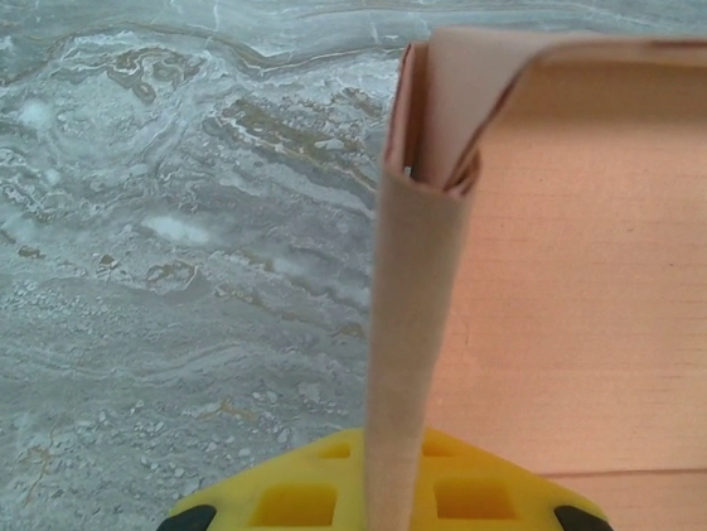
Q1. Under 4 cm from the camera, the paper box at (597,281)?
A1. No.

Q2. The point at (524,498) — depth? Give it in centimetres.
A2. Roughly 6.3 cm.

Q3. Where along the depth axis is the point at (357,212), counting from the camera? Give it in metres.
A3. Roughly 0.262 m.

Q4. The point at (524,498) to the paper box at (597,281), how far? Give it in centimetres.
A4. Roughly 4.4 cm.

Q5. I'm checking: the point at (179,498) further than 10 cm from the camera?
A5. Yes.

